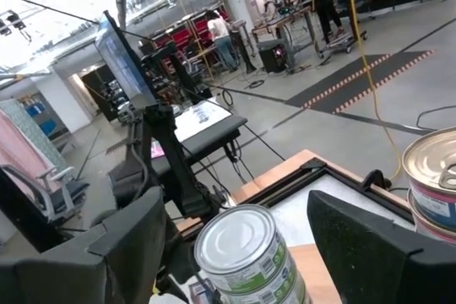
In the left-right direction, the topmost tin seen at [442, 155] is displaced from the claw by 6.6 inches right.
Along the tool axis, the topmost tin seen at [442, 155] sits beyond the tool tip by 4.0 inches.
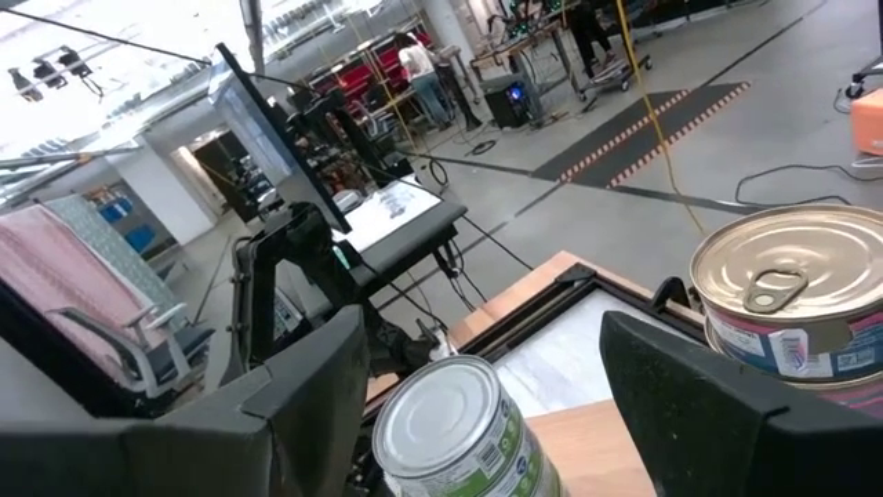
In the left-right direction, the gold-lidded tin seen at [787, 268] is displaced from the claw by 5.8 inches right.
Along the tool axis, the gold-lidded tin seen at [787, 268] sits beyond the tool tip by 3.7 inches.
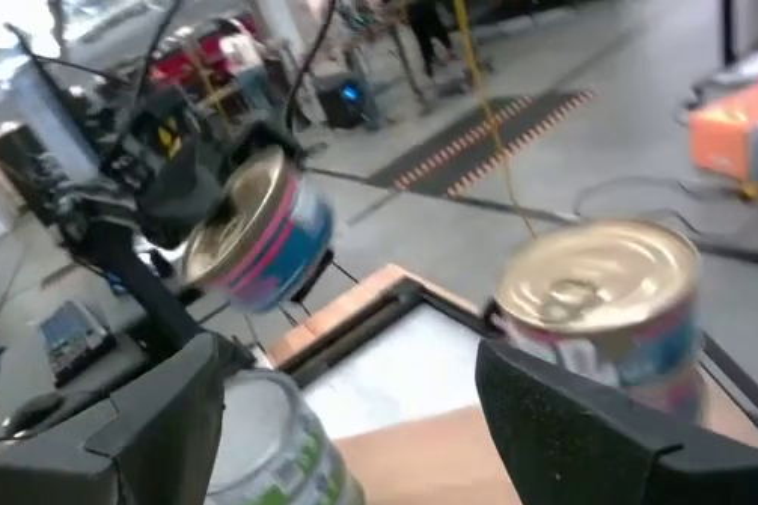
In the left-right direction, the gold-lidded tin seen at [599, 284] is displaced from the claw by 4.7 inches right.
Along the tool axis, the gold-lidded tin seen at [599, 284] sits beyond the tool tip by 4.2 inches.
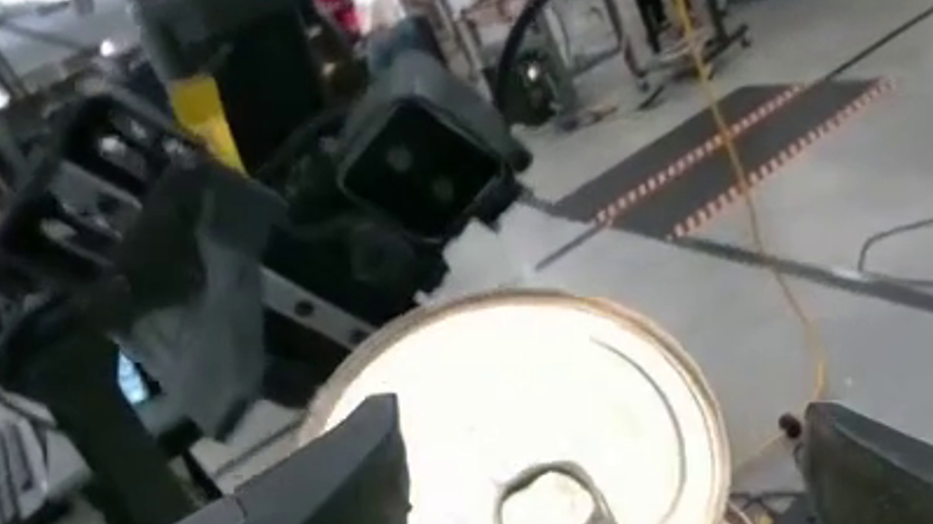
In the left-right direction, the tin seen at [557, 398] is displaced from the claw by 0.3 inches left.
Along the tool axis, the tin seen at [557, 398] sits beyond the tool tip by 3.3 inches.
